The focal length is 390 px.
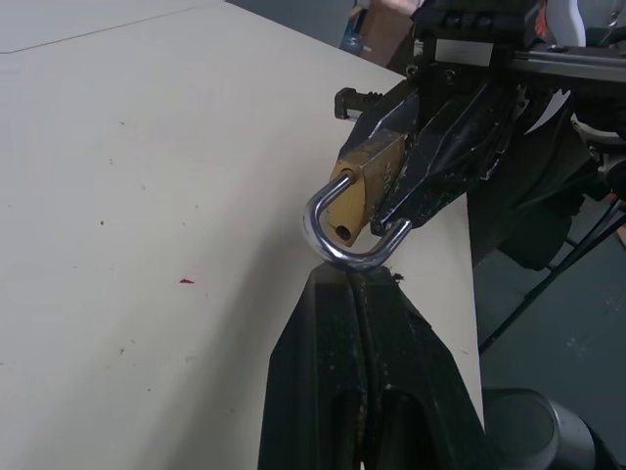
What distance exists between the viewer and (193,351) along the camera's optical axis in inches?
6.52

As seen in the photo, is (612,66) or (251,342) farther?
(251,342)

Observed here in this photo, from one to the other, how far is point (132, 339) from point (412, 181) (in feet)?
0.431

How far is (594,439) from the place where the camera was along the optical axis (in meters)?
0.323

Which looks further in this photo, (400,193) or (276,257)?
(276,257)

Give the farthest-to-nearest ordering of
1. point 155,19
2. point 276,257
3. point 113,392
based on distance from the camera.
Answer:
1. point 155,19
2. point 276,257
3. point 113,392

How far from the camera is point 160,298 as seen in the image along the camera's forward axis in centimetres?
17.8

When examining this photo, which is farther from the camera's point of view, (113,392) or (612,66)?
(113,392)

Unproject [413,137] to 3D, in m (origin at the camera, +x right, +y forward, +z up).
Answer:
(0.033, 0.126, 0.033)

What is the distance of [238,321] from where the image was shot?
182 millimetres

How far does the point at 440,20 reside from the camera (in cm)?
12.4

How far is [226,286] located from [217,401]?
58 mm

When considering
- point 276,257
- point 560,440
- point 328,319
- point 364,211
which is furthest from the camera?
point 560,440

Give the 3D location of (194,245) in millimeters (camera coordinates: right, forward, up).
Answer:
(-63, 206, -4)

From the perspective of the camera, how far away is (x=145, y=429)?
5.50 inches

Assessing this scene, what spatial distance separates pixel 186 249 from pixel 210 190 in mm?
53

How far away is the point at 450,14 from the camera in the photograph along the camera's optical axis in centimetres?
12.3

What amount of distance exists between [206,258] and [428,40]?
0.143 m

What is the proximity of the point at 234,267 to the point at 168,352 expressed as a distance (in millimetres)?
56

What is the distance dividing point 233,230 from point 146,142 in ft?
0.314

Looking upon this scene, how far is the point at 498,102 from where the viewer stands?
0.125m

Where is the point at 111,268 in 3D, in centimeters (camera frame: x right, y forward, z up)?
(-9.5, 18.2, -1.5)

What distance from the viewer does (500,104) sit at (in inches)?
4.93
